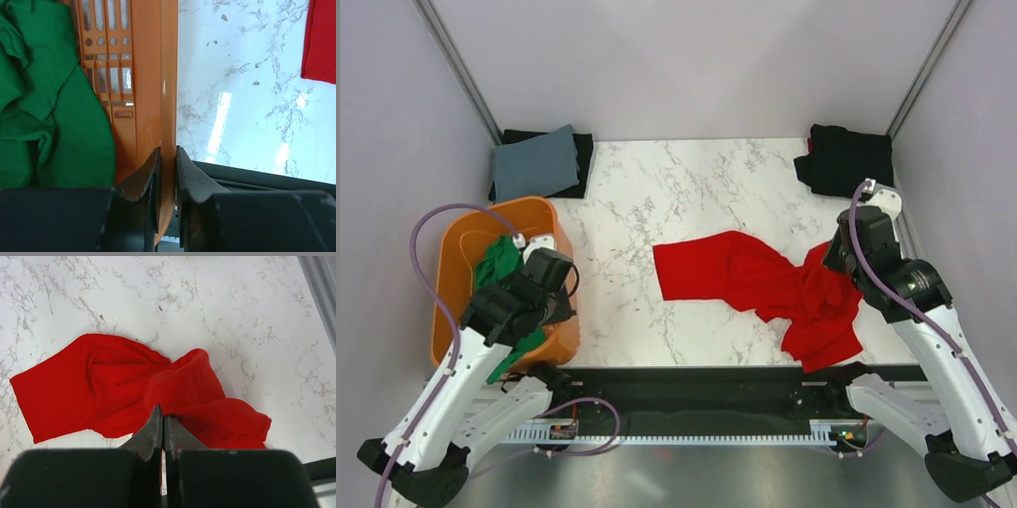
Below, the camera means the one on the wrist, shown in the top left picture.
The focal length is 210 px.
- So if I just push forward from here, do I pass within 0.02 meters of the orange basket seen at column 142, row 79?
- no
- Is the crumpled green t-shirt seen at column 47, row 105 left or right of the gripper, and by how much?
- The horizontal offset in the image from the tool tip to the crumpled green t-shirt seen at column 47, row 105 is 5.9 inches left.
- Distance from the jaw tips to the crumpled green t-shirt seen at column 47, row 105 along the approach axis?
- The forward distance from the fingertips along the tool axis to the crumpled green t-shirt seen at column 47, row 105 is 3.9 inches.
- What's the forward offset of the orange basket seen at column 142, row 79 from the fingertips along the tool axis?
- The axial distance from the jaws to the orange basket seen at column 142, row 79 is 3.9 inches.
